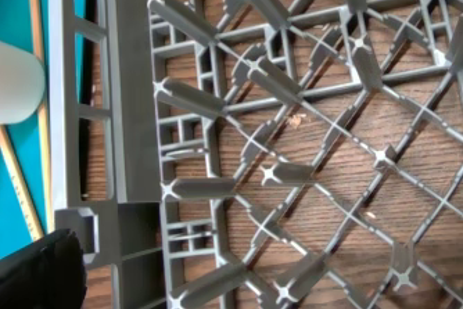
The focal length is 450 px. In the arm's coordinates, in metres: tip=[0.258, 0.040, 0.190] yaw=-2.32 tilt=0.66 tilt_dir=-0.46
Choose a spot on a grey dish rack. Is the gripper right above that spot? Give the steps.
Grey dish rack: pixel (162, 115)
Going straight down, the gripper lands at: (364, 206)
Error right in the picture ~ -0.139 m
Error up in the picture ~ 0.060 m
Picture right, in the arm's axes = (cos(yaw), sin(yaw)) = (cos(-2.32), sin(-2.32)) = (-0.681, -0.732)
Picture up, in the arm's axes = (-sin(yaw), cos(yaw)) = (0.732, -0.681)
Move = error right * picture right + error up * picture up = -0.139 * (-0.681, -0.732) + 0.060 * (0.732, -0.681) = (0.139, 0.061) m
Goal = tip + move = (0.258, 0.040) + (0.139, 0.061) = (0.397, 0.101) m
Distance to move = sqrt(0.139**2 + 0.061**2) = 0.152 m
Lined up (within 0.02 m)? 0.152 >= 0.02, so no
